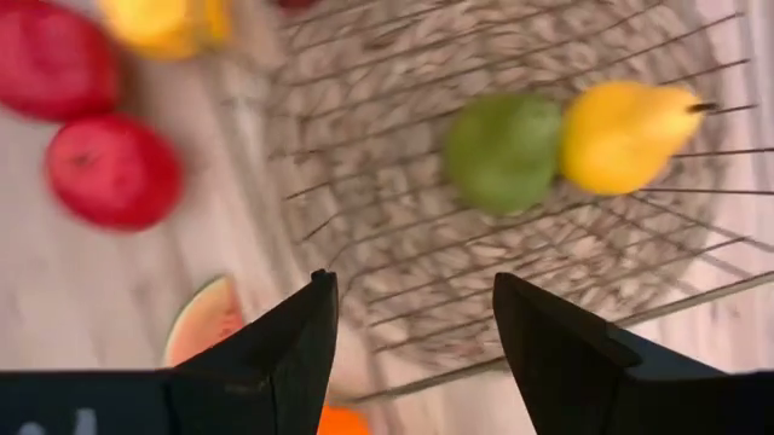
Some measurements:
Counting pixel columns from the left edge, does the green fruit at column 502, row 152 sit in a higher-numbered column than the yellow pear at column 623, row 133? no
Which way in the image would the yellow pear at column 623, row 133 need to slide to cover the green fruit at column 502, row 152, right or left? left
